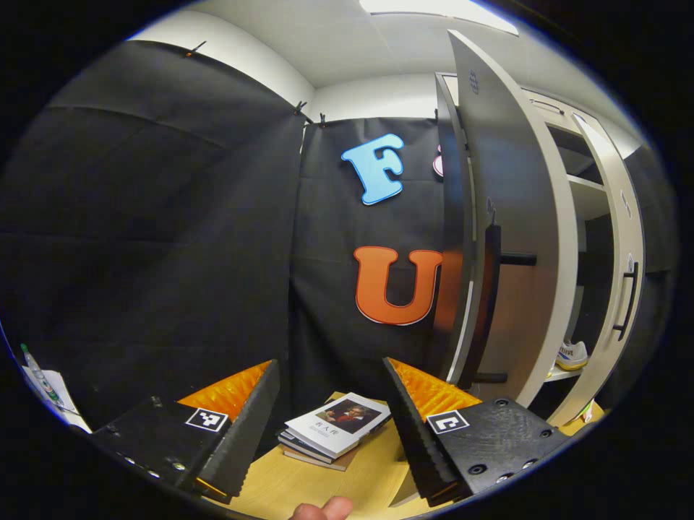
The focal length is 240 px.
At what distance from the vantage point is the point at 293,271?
850mm

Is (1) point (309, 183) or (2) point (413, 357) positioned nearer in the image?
(2) point (413, 357)

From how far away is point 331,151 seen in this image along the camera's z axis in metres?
0.95

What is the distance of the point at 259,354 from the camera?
0.71 meters

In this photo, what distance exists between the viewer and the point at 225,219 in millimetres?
612

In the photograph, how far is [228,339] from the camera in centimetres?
62.0

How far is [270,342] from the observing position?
75.1 centimetres

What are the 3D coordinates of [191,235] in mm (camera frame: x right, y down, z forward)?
(-425, -80, 525)

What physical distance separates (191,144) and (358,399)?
97.4cm

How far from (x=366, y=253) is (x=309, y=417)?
644 millimetres

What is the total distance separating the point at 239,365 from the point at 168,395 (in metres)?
0.29

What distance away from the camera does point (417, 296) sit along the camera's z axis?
78.0 centimetres

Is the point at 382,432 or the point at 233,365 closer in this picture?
the point at 382,432

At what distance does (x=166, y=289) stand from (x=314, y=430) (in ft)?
1.79

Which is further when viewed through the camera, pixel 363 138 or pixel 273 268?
pixel 363 138

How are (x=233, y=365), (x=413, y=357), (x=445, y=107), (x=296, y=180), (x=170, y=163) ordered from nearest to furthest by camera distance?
(x=445, y=107)
(x=170, y=163)
(x=233, y=365)
(x=413, y=357)
(x=296, y=180)

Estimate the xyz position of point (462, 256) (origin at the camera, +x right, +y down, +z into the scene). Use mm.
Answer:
(179, -8, 327)

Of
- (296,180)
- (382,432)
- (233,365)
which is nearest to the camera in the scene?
(382,432)

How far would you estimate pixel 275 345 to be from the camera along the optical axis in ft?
2.51

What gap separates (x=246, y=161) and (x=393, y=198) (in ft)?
1.88

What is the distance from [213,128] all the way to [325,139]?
0.59 metres

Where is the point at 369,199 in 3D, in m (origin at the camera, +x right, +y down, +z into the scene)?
(0.094, -0.278, 0.906)

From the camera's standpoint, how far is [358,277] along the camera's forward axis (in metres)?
0.84
